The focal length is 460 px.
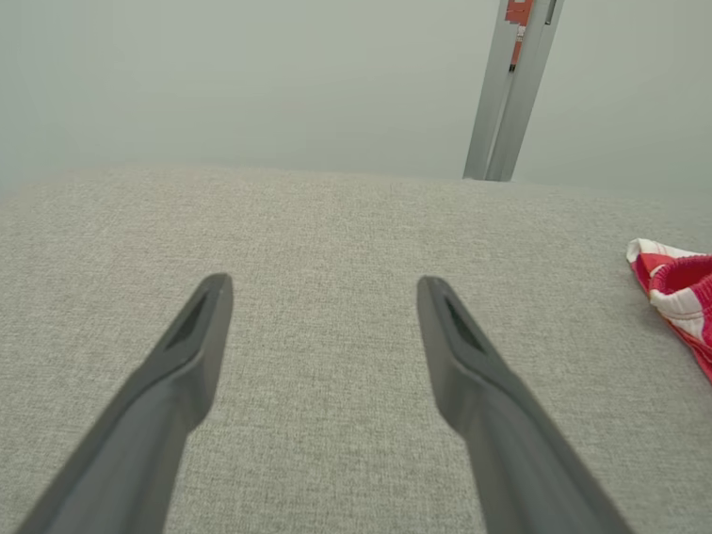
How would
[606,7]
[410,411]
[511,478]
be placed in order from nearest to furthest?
[511,478] < [410,411] < [606,7]

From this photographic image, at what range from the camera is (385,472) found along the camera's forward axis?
19.0cm

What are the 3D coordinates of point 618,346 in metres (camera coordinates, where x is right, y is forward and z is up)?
(0.138, 0.255, -0.042)

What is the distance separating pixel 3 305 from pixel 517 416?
11.63 inches

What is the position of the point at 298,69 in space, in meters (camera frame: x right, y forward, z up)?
(-0.083, 0.656, 0.287)

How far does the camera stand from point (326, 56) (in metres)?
0.647

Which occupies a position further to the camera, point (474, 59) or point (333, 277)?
point (474, 59)

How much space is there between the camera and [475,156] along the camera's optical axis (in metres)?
0.738

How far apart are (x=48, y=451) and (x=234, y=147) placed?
2.013 feet

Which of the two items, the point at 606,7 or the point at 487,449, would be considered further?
the point at 606,7

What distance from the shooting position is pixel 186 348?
0.079 m

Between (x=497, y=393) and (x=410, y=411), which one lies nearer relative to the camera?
(x=497, y=393)

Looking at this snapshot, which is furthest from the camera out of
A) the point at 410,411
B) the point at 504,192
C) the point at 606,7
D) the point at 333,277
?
the point at 606,7

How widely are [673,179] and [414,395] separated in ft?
2.390

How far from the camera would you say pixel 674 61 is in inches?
25.56

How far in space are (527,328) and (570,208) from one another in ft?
0.581

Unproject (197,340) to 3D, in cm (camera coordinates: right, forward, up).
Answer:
(-2.9, 8.1, -1.3)

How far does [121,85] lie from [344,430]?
26.88 inches

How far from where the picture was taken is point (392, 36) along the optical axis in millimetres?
632

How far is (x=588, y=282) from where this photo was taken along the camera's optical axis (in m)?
0.301

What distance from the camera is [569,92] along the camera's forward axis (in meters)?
0.675

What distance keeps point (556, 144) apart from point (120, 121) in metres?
0.681

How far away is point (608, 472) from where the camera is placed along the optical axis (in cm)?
19.9
